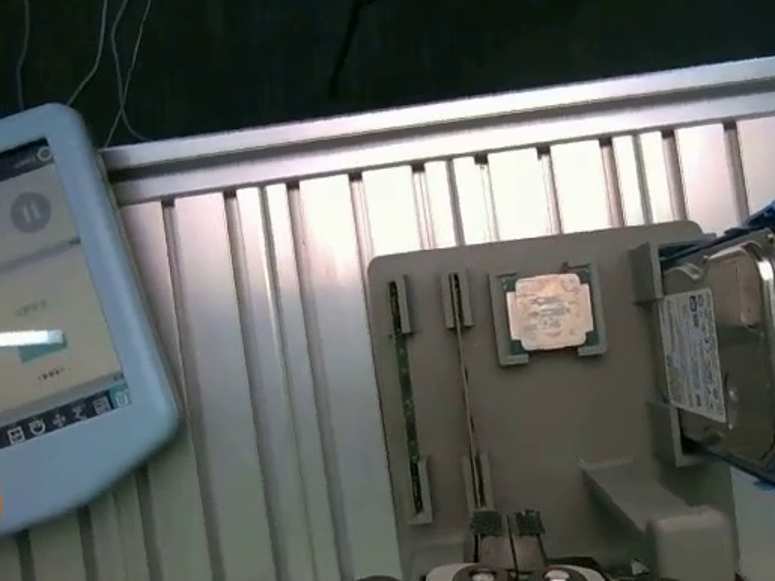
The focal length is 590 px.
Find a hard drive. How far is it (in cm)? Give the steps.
Position in the image: (750, 360)
Endpoints: (736, 233), (765, 480)
Size in the image = √((765 − 736)² + (480 − 233)²) = 249 px
Actual size ≈ 10.3 cm
Distance from the camera = focal length × actual size / size in the image = 590 × 10.3 / 249 = 24.4 cm
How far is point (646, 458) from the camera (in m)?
0.362
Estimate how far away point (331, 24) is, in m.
1.188
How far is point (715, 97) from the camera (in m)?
0.376
